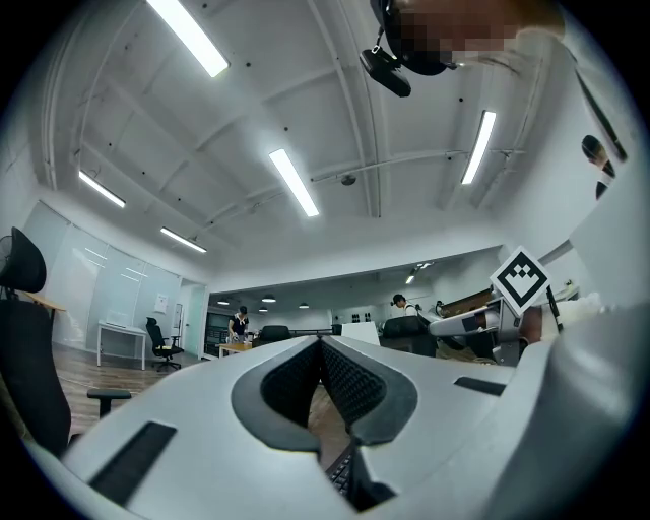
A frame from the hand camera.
From the surface at (296, 241) to the surface at (324, 188) it is 157cm.
Out of the surface at (214, 304) and the surface at (208, 287), the one further from the camera is the surface at (214, 304).
The surface at (214, 304) and the surface at (231, 175) sit about 500cm from each other.
The camera sees the surface at (442, 199) at a depth of 288cm.
The estimated depth of the surface at (231, 175) from the camera is 254cm.
